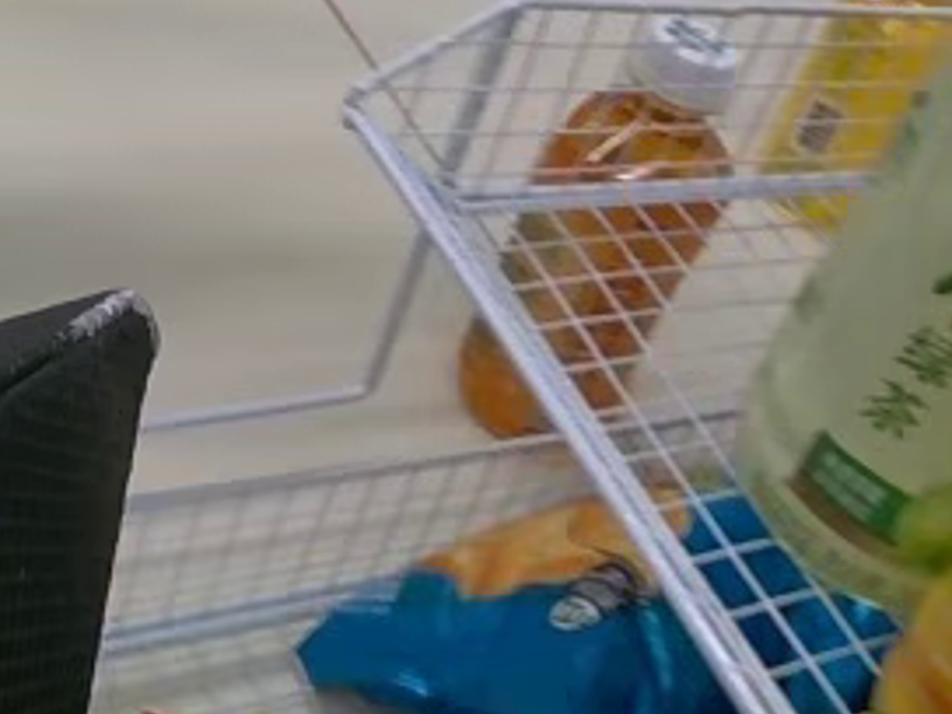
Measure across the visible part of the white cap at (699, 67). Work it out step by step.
Physical span ~ 3.0 cm
Edge pixels: (643, 39), (734, 85)
Span in the image = sqrt((734 - 643)**2 + (85 - 39)**2) = 102 px
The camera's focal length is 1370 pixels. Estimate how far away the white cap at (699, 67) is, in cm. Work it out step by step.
Distance = focal length * physical span / span in the image = 1370 * 3.0 / 102 = 40.3 cm
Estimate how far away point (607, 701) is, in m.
0.28
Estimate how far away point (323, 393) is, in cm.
46.1
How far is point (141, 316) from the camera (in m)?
0.10
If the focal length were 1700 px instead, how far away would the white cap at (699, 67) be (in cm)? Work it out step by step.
Distance = focal length * physical span / span in the image = 1700 * 3.0 / 102 = 50.0 cm
